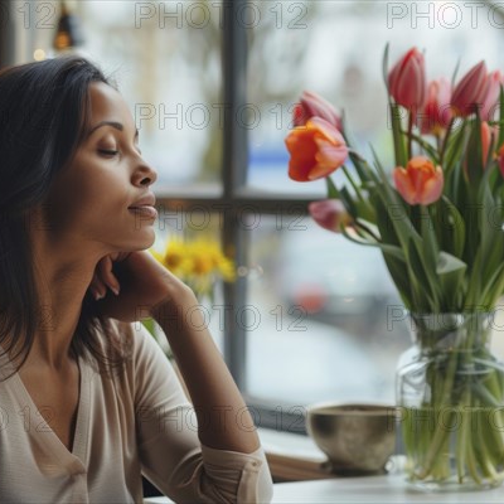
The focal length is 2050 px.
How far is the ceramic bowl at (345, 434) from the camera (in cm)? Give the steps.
Opposite edges: (306, 428), (396, 428)
Physical size ≈ 11.0 cm
Apparent size = 396 − 306 = 90 px
Distance from the camera = focal length × physical size ÷ apparent size = 2050 × 11.0 ÷ 90 = 250.6 cm
